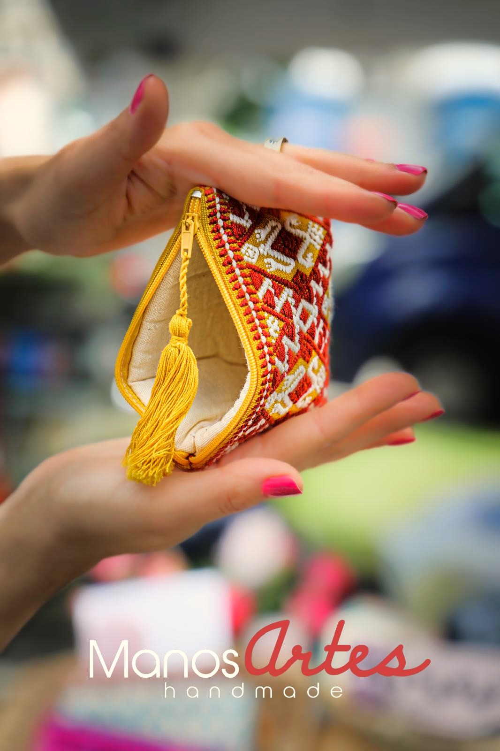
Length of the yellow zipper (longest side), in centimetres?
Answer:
10.9 centimeters.
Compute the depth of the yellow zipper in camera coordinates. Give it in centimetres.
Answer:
34.9 centimeters.
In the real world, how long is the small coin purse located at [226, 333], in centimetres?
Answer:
12.3 centimeters.
